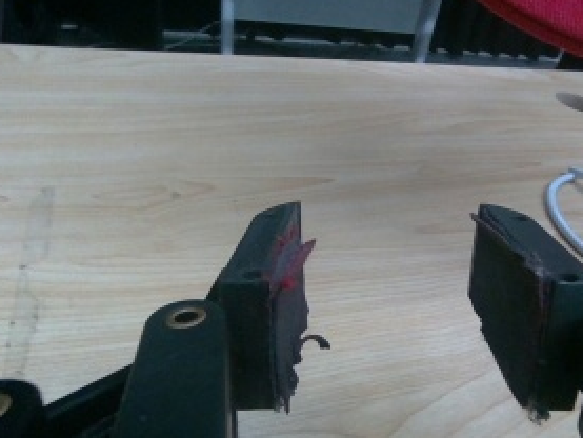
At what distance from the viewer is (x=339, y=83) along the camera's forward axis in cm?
40.5

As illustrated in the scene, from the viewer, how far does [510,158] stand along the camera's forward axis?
1.103 ft

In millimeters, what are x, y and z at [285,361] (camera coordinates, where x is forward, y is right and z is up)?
(84, -1, -26)

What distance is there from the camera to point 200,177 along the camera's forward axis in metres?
0.275

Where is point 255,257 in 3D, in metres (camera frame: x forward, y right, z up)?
(0.083, -0.006, -0.007)

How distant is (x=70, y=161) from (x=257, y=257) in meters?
0.229

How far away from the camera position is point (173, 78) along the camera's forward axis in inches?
14.59

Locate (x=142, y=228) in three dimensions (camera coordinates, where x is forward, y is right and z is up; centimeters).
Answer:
(23.7, -7.3, -0.5)

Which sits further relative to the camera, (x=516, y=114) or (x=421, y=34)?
(x=421, y=34)

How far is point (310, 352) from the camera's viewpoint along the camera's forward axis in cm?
18.9

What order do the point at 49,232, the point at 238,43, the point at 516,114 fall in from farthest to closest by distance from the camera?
1. the point at 238,43
2. the point at 516,114
3. the point at 49,232

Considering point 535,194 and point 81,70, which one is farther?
point 81,70

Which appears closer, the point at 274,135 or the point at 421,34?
the point at 274,135

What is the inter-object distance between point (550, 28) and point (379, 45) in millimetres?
2216

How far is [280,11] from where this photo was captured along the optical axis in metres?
1.589

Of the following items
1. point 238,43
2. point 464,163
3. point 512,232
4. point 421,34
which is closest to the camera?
point 512,232

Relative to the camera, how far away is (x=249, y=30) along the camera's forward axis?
6.647 ft

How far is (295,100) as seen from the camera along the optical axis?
36.7cm

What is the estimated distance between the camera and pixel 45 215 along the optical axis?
0.237 m

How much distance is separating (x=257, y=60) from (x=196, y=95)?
96 mm

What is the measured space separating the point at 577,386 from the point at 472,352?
0.130m

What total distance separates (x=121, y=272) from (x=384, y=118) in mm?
235

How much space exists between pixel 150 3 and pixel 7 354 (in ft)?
4.802
